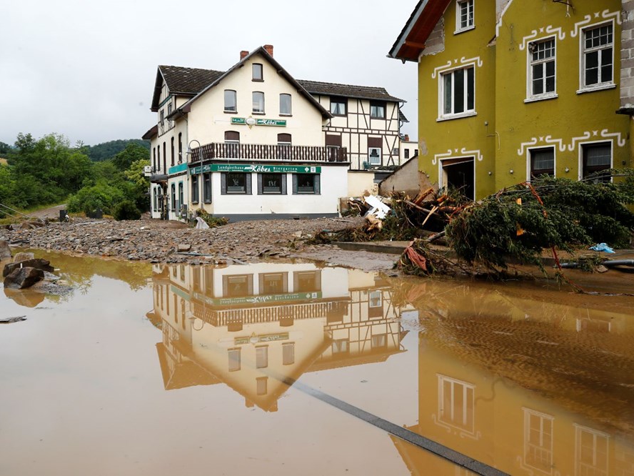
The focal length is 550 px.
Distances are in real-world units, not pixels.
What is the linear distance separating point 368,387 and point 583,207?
6.81 m

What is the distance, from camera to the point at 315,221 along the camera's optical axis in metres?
27.4

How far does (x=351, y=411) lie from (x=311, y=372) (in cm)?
107

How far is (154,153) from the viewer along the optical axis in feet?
157

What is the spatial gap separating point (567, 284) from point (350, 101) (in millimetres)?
38231

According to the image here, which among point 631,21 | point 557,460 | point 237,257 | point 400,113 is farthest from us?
point 400,113

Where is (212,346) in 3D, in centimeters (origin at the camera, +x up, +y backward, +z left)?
(-122, -628, 118)

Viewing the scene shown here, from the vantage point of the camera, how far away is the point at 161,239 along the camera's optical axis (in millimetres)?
21712

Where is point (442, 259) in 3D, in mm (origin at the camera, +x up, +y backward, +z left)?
(-439, -11524, -2610)

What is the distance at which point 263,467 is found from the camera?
3378 millimetres

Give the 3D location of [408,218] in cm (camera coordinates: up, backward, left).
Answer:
(62, -1754, -288)

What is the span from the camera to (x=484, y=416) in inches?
163

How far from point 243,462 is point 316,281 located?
319 inches

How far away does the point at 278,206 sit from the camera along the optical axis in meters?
34.4

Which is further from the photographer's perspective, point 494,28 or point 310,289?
point 494,28

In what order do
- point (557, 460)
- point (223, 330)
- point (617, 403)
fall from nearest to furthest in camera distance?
point (557, 460) → point (617, 403) → point (223, 330)

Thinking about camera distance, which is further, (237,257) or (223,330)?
(237,257)

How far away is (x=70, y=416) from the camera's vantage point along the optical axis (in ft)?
13.8

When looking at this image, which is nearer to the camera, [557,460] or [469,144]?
[557,460]

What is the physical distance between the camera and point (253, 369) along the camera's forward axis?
5.33 metres

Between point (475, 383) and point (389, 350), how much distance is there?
1325mm

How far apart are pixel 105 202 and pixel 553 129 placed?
161 ft

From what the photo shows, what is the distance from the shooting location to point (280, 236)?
20.6m
